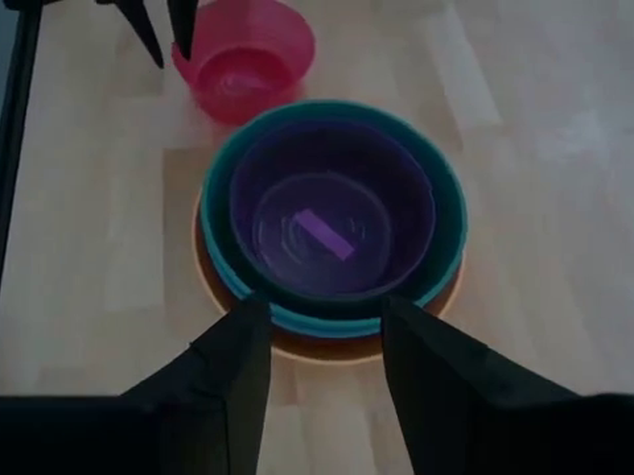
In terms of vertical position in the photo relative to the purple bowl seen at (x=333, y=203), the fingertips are further down.
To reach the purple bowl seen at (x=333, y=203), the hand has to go right.
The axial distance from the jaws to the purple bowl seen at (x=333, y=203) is 18 centimetres.
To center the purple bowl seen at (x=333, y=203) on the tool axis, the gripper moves 3 centimetres right and 2 centimetres down.
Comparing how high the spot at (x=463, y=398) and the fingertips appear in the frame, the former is lower.
